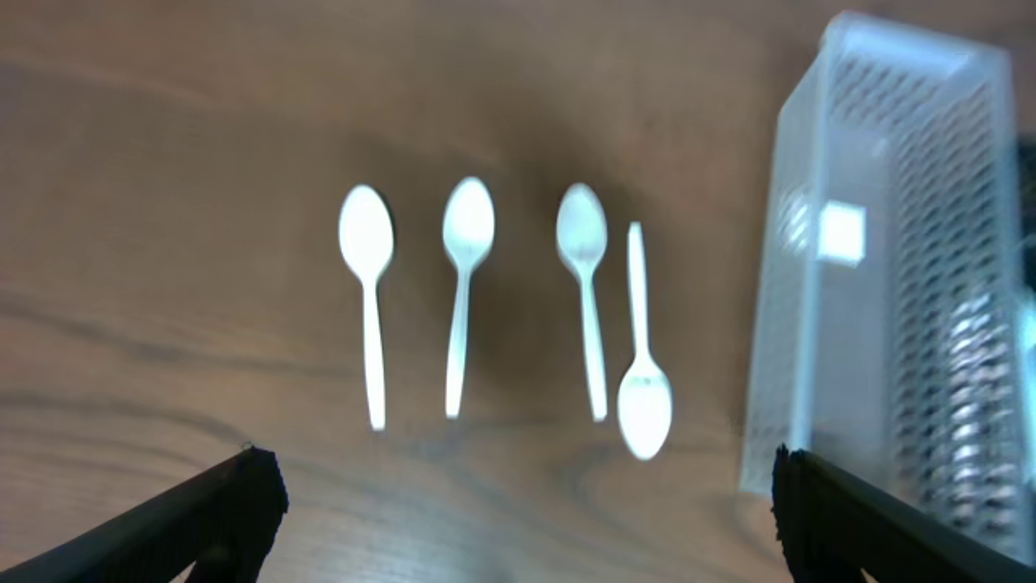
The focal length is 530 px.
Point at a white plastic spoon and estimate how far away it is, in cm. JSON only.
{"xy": [365, 224], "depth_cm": 38.2}
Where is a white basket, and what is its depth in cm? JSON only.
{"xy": [886, 378], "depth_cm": 38.5}
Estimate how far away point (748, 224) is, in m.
0.416
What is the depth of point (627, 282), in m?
0.393
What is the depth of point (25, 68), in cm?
40.5
